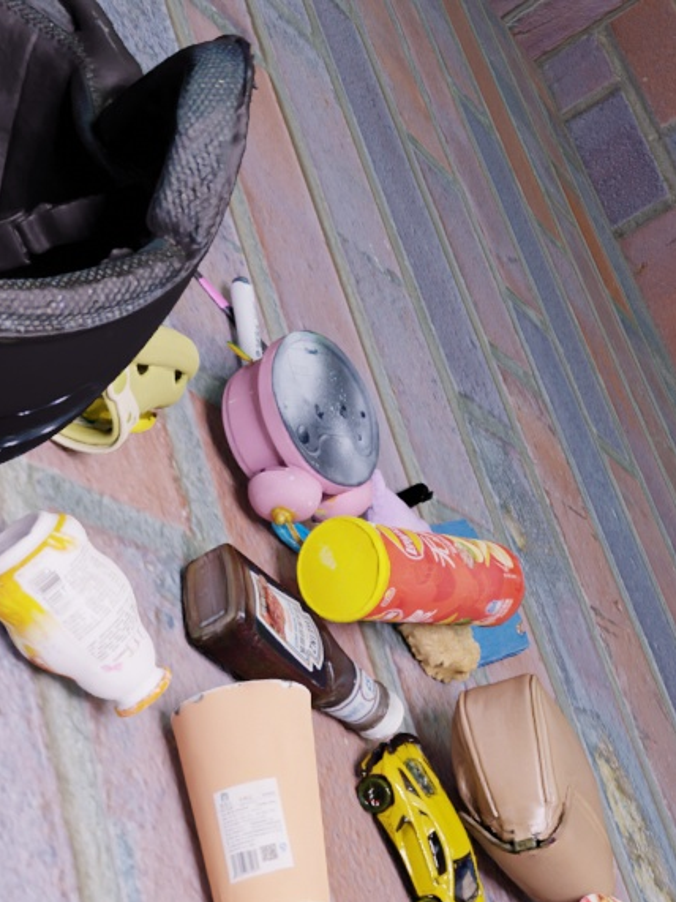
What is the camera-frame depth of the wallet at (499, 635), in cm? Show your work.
Edges: (458, 518), (506, 658)
Physical size across the line of sight ~ 13.0 cm
Apparent size = sqrt((506 - 458)**2 + (658 - 518)**2) = 148 px
Focal length ~ 1450 px
Depth = focal length * physical size / apparent size = 1450 * 13.0 / 148 = 127.4 cm
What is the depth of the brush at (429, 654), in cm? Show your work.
Edges: (271, 529), (479, 661)
Physical size across the line of sight ~ 19.0 cm
Apparent size = sqrt((479 - 271)**2 + (661 - 529)**2) = 246 px
Depth = focal length * physical size / apparent size = 1450 * 19.0 / 246 = 112.0 cm
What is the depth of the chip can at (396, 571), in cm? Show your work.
Edges: (296, 568), (524, 573)
Physical size across the line of sight ~ 16.6 cm
Apparent size = sqrt((524 - 296)**2 + (573 - 568)**2) = 228 px
Depth = focal length * physical size / apparent size = 1450 * 16.6 / 228 = 105.6 cm
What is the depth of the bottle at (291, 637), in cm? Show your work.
Edges: (182, 569), (391, 738)
Physical size across the line of sight ~ 17.4 cm
Apparent size = sqrt((391 - 182)**2 + (738 - 569)**2) = 269 px
Depth = focal length * physical size / apparent size = 1450 * 17.4 / 269 = 93.8 cm
